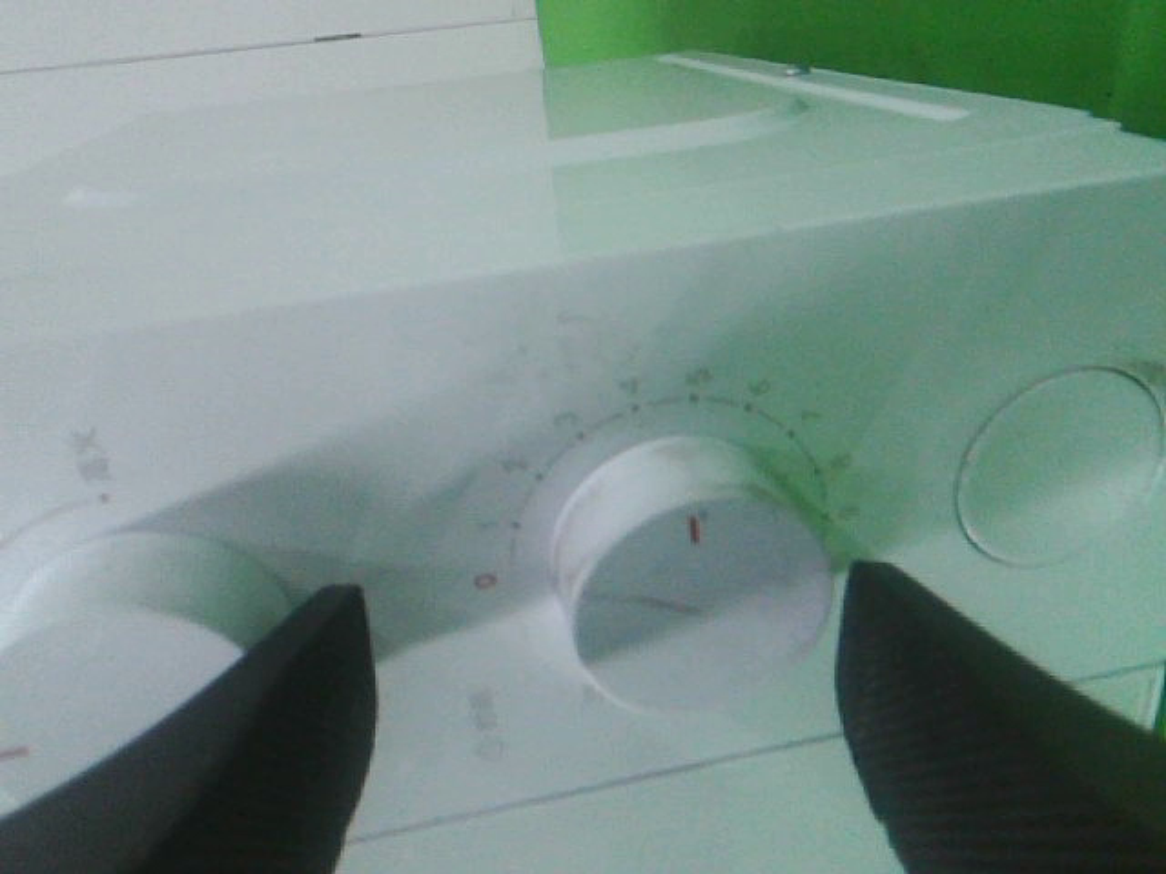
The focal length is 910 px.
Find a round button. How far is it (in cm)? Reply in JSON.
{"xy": [1061, 465], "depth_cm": 14.0}
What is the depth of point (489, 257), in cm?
12.1
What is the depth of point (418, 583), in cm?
13.1
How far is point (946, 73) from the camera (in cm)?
22.6
